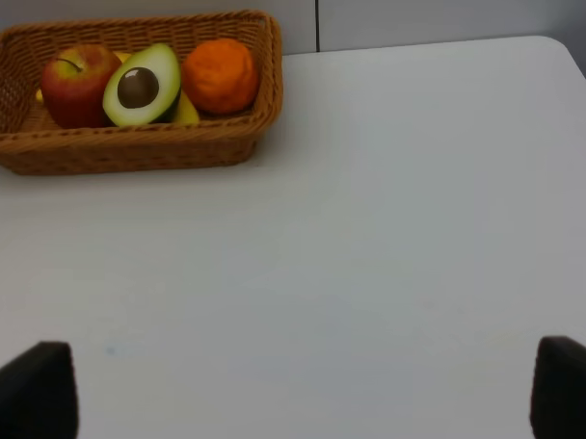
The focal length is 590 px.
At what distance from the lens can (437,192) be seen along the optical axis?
528 mm

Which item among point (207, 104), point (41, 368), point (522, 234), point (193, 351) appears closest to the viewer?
point (41, 368)

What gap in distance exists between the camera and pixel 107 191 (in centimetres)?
54.0

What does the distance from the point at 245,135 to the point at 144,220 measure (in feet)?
0.384

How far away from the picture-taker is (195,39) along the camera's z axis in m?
0.641

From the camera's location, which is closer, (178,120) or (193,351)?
(193,351)

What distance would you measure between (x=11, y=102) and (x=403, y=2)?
42.7cm

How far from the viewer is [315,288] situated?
46.1 cm

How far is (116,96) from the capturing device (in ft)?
1.695

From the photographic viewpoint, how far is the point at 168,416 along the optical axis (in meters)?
0.396

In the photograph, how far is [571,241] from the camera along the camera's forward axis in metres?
0.486

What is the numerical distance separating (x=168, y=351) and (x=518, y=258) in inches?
11.15

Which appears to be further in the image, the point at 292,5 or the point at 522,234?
the point at 292,5

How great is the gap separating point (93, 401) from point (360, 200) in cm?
27.0

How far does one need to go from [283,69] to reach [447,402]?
1.351 feet

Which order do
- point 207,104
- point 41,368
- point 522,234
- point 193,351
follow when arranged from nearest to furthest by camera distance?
point 41,368 < point 193,351 < point 522,234 < point 207,104

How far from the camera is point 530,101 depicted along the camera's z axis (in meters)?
0.611

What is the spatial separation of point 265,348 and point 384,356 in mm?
85

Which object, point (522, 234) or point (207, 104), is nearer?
point (522, 234)

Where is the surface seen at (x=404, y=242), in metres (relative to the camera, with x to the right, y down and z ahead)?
(0.093, 0.019, 0.490)

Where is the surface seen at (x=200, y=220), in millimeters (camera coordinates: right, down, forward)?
(-81, 1, 513)

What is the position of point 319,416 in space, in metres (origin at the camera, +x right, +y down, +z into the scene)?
(0.018, 0.131, 0.392)

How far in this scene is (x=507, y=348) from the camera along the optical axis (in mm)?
422
